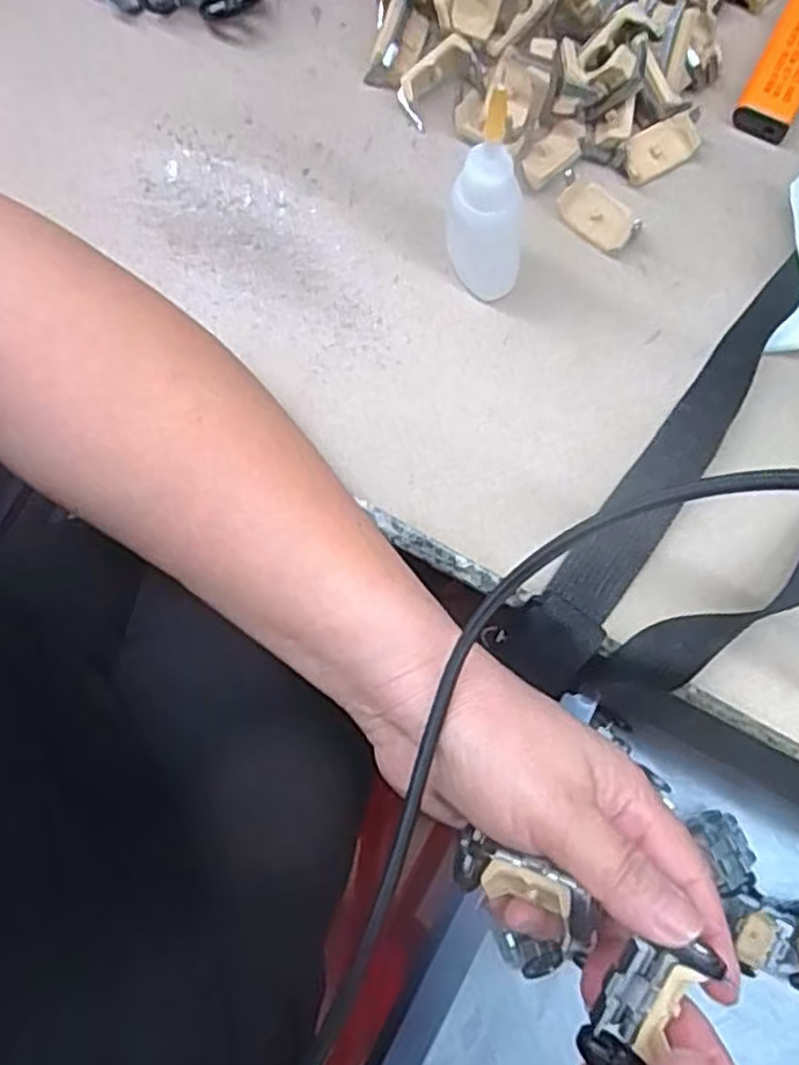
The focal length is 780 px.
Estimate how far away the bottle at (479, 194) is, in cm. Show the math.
Endpoints: (494, 86), (488, 303)
Physical size ≈ 7.6 cm
Size in pixels = sqrt((494 - 488)^2 + (303 - 86)^2) = 217 px
Distance = focal length * physical size / size in pixels = 780 * 7.6 / 217 = 27.3 cm
